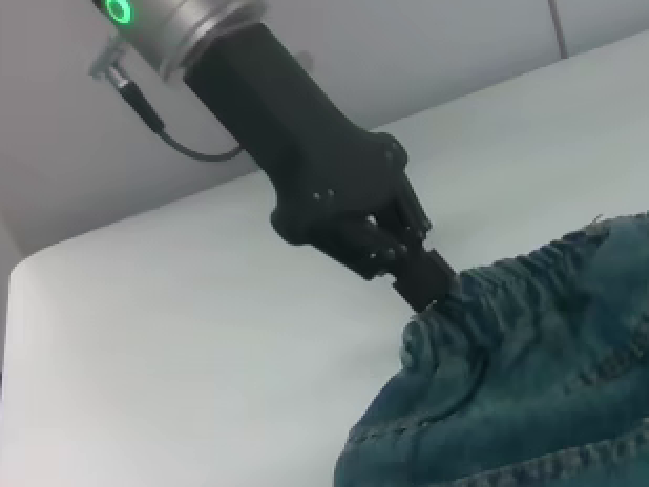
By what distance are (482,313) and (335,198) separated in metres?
0.08

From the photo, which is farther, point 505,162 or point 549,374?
point 505,162

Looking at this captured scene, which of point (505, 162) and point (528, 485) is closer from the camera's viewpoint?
point (528, 485)

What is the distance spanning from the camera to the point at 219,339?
653 millimetres

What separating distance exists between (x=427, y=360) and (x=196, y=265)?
246mm

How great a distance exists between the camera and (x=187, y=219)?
0.83 m

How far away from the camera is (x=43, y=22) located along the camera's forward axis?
819 millimetres

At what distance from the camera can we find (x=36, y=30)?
82.0 cm

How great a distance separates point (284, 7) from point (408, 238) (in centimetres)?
34.0

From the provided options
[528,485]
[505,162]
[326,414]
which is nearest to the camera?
[528,485]

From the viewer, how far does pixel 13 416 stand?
0.65 metres

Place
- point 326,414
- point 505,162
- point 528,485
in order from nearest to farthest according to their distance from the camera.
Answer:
point 528,485
point 326,414
point 505,162

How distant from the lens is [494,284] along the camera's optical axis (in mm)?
551

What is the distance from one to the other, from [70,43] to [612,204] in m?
0.37

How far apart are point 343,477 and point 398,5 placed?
0.44 metres

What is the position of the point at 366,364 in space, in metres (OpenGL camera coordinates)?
(0.019, -0.055, -0.580)

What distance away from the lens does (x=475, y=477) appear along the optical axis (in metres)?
0.47

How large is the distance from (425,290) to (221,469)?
11.4 cm

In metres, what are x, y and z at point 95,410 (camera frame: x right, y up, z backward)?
(-0.109, -0.081, -0.627)

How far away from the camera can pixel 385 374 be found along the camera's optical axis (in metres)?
0.56

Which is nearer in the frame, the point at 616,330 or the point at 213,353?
the point at 616,330

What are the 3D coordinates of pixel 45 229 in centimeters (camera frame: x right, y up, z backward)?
(-18.3, 0.8, -87.7)

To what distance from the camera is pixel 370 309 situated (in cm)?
62.6
